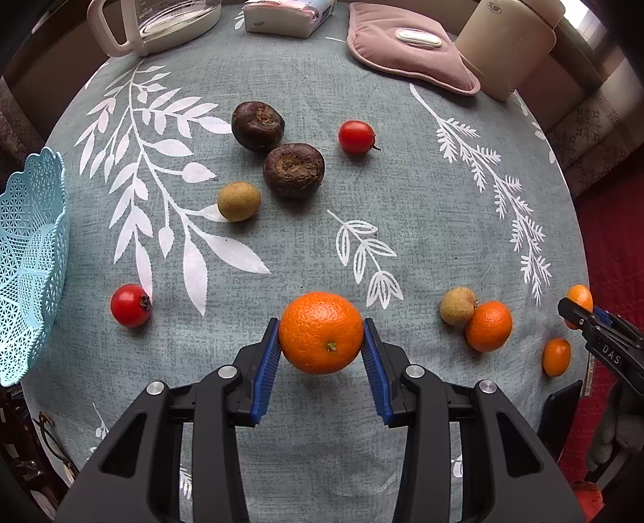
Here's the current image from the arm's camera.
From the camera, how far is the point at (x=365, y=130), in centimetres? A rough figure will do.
16 centimetres, roughly.

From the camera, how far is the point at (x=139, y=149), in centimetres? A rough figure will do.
16 centimetres, roughly.

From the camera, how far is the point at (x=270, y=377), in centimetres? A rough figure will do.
9 centimetres, roughly.

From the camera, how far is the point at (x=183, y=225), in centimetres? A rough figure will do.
15 centimetres, roughly.

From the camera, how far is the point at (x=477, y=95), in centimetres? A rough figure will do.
23 centimetres, roughly.

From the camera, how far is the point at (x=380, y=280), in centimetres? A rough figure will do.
16 centimetres, roughly.

